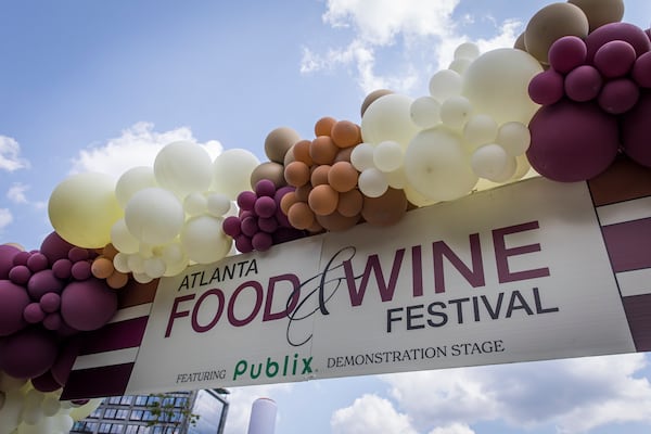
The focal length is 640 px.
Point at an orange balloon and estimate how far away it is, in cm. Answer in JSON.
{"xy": [385, 207], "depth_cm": 347.8}
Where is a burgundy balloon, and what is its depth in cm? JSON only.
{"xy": [572, 141], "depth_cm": 277.2}
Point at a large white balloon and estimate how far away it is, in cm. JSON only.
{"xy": [502, 85], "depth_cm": 297.4}
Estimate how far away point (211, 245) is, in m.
4.035
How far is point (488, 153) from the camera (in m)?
2.926
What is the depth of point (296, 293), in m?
3.780
